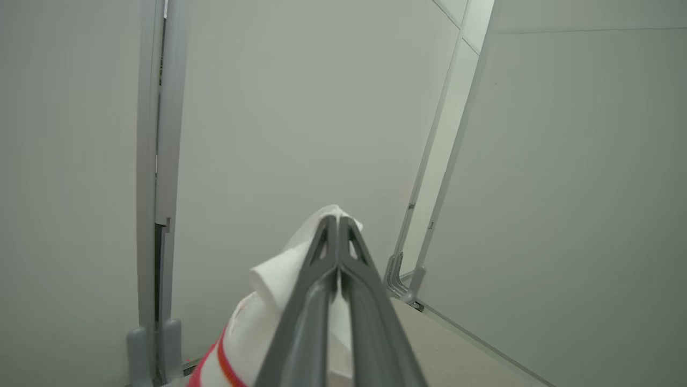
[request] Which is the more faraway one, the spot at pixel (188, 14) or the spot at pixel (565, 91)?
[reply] the spot at pixel (565, 91)
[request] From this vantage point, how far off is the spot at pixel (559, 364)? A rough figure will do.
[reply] 71cm
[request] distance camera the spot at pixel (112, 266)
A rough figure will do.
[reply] 43cm
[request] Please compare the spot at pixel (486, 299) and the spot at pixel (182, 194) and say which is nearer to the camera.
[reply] the spot at pixel (182, 194)
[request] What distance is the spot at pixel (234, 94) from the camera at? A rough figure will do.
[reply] 47cm
